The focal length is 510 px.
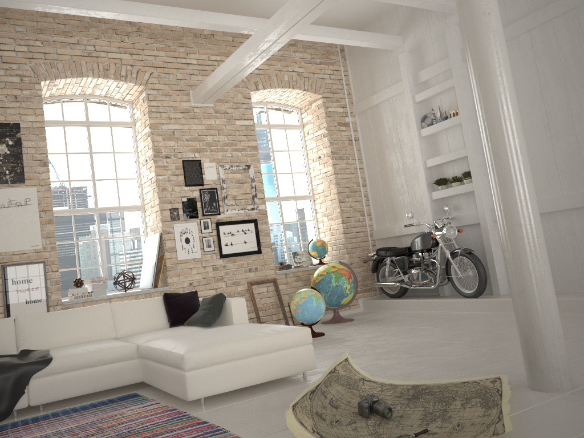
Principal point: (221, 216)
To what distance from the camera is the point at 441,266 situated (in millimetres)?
7239

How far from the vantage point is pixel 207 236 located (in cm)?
741

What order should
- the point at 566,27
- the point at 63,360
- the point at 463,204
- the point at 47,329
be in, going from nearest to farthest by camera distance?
the point at 63,360
the point at 47,329
the point at 566,27
the point at 463,204

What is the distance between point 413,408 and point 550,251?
171 inches

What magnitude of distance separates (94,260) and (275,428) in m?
4.84

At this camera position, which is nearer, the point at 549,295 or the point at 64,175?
the point at 549,295

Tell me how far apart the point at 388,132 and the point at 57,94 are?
5261 millimetres

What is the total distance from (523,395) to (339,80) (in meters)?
6.91

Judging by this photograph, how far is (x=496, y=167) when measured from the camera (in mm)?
3215

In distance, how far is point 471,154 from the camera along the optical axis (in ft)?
22.7

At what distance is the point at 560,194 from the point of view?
6083 millimetres

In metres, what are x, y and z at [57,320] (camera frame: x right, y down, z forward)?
(-1.64, 1.04, 5.06)

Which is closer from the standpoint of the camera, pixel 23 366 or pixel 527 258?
pixel 527 258

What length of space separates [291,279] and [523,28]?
453 centimetres

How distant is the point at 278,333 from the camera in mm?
4060

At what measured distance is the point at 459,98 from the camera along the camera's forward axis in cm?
702

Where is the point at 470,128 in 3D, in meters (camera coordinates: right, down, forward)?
(3.38, -1.20, 6.92)

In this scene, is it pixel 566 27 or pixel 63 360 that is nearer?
pixel 63 360

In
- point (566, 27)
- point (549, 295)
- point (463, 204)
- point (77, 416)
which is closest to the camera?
point (549, 295)

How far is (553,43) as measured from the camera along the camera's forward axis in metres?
6.04

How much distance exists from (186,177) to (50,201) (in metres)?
1.93

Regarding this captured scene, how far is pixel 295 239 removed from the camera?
8915 millimetres

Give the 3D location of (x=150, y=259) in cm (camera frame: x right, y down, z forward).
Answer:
(-101, 61, 721)
